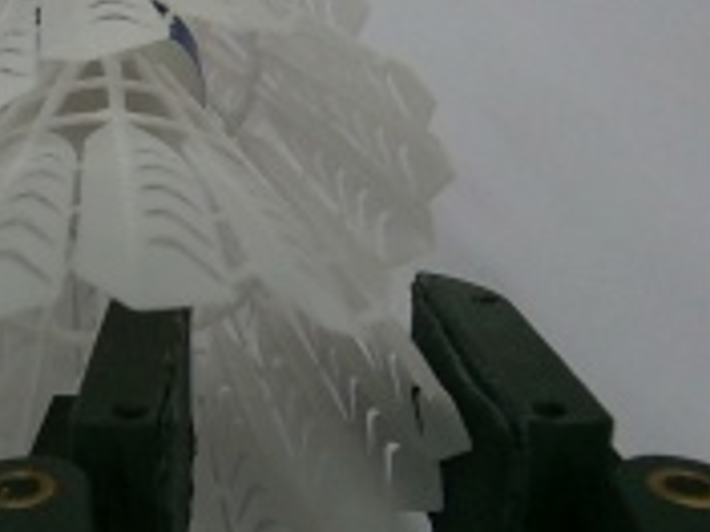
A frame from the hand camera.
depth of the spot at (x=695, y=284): 15 cm.
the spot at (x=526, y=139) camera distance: 16 cm.
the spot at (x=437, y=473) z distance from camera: 8 cm.
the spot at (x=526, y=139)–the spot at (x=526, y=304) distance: 4 cm.
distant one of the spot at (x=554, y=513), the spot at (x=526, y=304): The spot at (x=526, y=304).
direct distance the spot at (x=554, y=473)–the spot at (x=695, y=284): 9 cm.
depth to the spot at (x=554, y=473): 7 cm.
